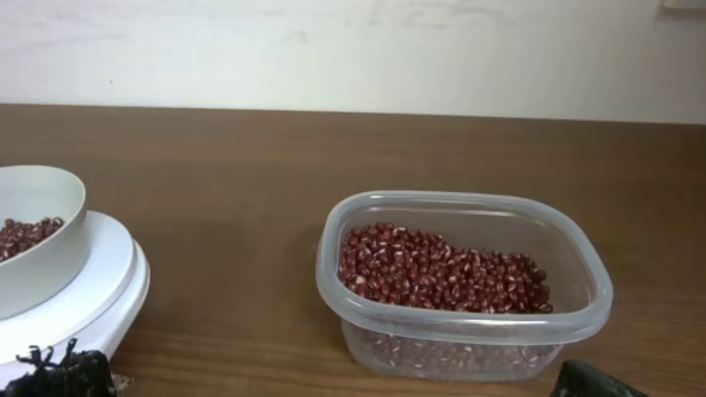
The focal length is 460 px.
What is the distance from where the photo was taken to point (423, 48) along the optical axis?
1.891ft

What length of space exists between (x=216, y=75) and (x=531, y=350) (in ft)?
1.68

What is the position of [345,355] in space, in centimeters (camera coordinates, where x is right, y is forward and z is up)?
(-0.5, 29.3, -10.2)

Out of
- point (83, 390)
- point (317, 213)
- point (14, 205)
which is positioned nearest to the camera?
point (83, 390)

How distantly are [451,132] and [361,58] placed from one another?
0.15 metres

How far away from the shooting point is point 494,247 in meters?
0.32

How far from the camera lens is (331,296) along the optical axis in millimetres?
239

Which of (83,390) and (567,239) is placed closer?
(83,390)

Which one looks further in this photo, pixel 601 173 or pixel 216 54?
pixel 216 54

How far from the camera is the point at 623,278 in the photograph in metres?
0.36

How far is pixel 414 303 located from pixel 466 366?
46 millimetres

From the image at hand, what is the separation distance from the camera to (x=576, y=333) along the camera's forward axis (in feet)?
0.74

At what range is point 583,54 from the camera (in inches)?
22.67

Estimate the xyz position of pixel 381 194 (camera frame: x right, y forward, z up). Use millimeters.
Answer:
(19, 316, 3)

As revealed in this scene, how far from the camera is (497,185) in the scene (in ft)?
1.56

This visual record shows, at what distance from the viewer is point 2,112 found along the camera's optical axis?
1.962 ft

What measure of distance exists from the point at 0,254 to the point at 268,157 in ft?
0.91

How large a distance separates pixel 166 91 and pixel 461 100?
396 millimetres

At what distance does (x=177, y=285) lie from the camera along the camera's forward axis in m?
0.34

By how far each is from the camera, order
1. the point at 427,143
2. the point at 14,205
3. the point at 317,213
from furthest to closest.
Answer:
the point at 427,143, the point at 317,213, the point at 14,205

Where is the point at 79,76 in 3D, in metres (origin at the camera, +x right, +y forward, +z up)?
(-0.369, 0.602, 0.164)

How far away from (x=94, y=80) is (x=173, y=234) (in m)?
0.34
